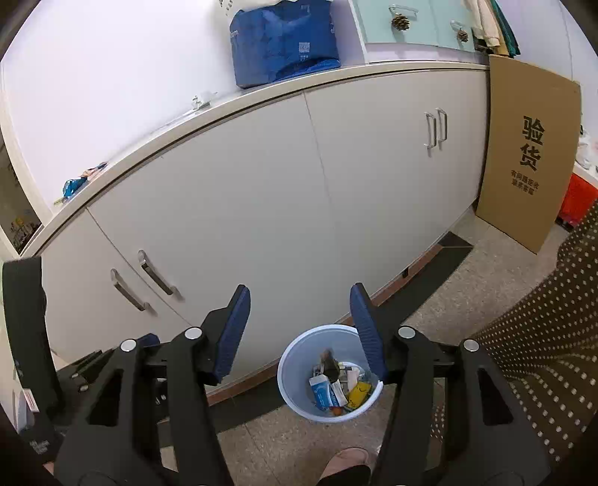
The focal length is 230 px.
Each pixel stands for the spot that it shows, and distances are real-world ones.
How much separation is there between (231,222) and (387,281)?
2.019ft

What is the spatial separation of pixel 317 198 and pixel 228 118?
219 millimetres

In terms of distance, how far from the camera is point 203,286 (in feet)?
1.304

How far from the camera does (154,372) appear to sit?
6.1 centimetres

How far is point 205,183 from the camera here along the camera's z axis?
1.030 ft

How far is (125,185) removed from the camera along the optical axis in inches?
9.87

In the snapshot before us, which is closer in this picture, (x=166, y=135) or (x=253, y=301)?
(x=166, y=135)

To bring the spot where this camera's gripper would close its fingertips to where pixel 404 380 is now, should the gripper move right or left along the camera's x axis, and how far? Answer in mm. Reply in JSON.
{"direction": "right", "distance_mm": 30}

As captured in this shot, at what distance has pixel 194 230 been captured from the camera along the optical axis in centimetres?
33.9

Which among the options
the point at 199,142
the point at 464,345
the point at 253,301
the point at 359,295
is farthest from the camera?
the point at 253,301

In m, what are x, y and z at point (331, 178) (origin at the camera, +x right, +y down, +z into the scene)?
(0.059, -0.100, 0.424)

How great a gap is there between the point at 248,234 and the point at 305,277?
195 mm

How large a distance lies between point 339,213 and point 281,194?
15.0 centimetres

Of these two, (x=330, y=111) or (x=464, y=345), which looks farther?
(x=330, y=111)

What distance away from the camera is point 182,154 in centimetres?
27.6

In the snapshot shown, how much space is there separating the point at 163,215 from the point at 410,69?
58.0 cm

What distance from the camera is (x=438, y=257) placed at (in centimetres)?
87.5

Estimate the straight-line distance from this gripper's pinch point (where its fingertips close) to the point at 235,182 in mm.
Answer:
256

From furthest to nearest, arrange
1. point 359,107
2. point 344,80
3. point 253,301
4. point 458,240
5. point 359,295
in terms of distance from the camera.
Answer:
1. point 458,240
2. point 253,301
3. point 359,107
4. point 344,80
5. point 359,295

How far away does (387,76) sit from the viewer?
36.7cm

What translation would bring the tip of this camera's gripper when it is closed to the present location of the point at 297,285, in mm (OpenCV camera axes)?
(-8, 90, 400)

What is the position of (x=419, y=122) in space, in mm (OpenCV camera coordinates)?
(296, -270, 470)

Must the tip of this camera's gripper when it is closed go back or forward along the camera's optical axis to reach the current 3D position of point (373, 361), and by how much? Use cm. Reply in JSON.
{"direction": "back", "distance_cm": 5.3}

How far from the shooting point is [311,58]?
431 millimetres

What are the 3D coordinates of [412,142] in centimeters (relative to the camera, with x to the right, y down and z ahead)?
(27.6, -21.8, 49.2)

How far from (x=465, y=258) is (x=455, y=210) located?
21.7 cm
